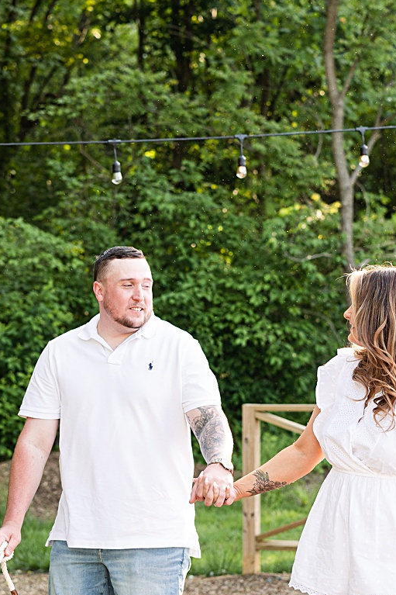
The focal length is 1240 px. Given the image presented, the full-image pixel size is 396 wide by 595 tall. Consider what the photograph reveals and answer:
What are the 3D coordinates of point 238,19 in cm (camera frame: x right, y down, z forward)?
(47, -329, 1475)

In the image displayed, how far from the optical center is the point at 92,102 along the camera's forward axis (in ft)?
47.6

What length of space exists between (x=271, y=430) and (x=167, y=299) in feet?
6.05

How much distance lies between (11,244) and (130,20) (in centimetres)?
481

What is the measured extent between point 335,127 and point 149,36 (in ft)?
13.1

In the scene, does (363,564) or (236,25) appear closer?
(363,564)

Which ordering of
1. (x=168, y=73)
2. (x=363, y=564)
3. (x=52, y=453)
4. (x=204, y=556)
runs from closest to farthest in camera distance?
(x=363, y=564)
(x=204, y=556)
(x=52, y=453)
(x=168, y=73)

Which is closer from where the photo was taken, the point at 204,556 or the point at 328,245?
the point at 204,556

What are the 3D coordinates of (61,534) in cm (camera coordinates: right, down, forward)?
(-39, 68, 353)

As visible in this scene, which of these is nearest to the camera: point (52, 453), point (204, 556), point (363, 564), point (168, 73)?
point (363, 564)

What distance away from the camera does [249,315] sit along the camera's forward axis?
13.5 meters

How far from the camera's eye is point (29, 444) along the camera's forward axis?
3.61 meters

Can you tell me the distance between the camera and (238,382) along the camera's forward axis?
1394cm

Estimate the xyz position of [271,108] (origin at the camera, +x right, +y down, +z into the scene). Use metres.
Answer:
(0.88, -2.27, 15.05)

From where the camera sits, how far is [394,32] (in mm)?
13433

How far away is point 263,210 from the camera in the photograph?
1417 centimetres

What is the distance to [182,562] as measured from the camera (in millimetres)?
3530

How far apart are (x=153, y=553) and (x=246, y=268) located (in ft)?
34.0

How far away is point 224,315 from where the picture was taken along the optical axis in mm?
13646

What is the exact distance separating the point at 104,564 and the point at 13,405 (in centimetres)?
902

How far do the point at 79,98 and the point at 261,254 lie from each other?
9.54 ft

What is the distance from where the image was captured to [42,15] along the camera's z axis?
17779 millimetres

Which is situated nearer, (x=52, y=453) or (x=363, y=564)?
(x=363, y=564)
